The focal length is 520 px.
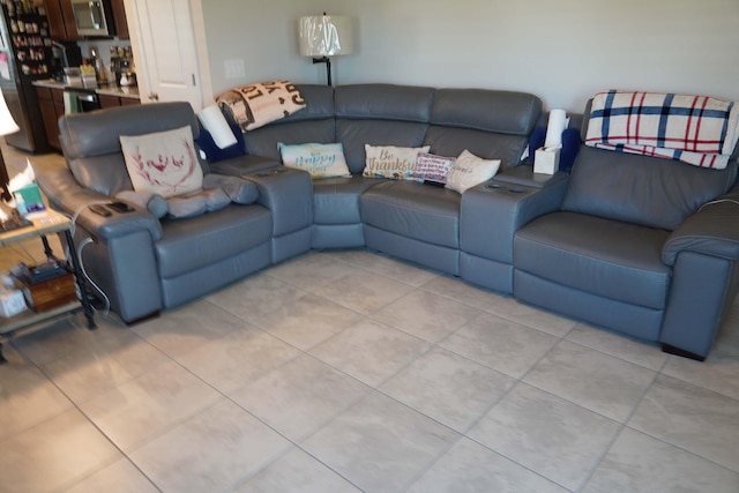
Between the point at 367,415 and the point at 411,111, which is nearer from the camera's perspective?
the point at 367,415

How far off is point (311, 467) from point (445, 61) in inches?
120

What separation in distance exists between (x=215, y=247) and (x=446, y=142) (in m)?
1.69

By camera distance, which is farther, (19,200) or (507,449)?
(19,200)

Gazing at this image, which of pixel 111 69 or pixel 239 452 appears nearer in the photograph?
pixel 239 452

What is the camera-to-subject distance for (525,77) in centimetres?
348

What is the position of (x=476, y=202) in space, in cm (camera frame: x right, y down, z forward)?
(57, -23, 279)

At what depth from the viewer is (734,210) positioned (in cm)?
231

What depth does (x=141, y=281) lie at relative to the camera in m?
2.59

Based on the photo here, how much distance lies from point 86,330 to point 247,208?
41.4 inches

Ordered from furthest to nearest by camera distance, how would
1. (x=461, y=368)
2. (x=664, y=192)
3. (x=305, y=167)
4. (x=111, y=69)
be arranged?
(x=111, y=69), (x=305, y=167), (x=664, y=192), (x=461, y=368)

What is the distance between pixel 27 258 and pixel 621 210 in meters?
3.77

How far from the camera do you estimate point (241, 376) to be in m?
2.26

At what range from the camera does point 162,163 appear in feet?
10.2

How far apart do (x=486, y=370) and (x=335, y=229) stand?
1516 mm

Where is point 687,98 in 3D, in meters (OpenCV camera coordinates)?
(1.62, -0.75, 2.67)

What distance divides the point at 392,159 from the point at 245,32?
151 cm

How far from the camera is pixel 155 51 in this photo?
13.8 feet

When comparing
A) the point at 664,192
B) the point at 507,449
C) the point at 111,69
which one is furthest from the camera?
the point at 111,69

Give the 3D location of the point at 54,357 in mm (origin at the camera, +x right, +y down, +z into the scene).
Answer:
(-1453, 512, 2424)

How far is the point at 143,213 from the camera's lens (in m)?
2.54

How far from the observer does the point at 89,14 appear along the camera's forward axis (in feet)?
16.9

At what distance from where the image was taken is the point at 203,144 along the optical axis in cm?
347
